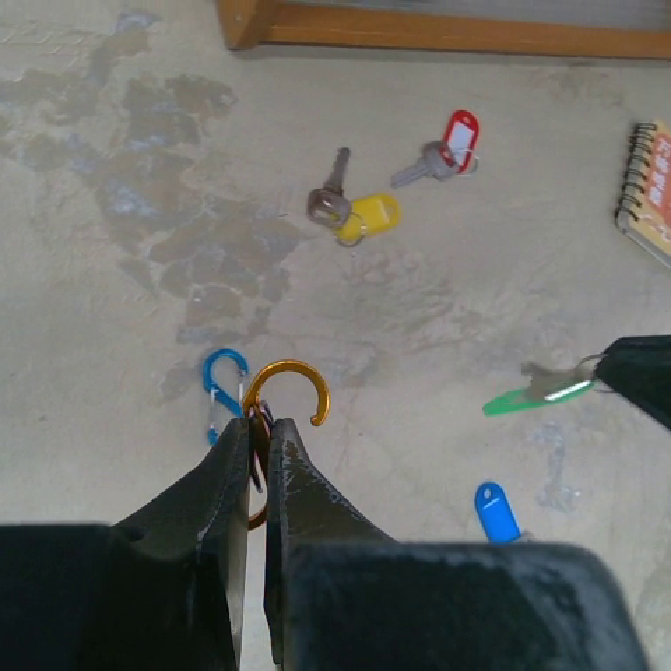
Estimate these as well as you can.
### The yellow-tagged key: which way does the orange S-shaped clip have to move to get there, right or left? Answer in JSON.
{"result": "right"}

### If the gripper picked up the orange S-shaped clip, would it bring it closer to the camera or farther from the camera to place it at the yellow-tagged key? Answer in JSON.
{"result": "farther"}

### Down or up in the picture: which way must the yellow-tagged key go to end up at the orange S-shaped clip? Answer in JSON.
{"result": "down"}

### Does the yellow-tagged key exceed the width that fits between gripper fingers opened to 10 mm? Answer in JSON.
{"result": true}

